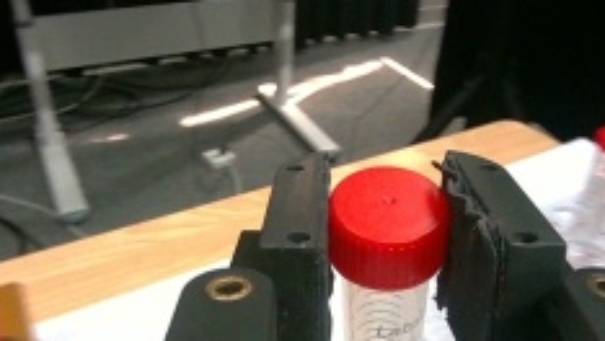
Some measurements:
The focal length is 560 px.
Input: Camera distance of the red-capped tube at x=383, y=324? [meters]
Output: 0.09
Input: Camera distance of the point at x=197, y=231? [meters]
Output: 0.48
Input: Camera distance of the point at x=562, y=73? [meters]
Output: 1.35
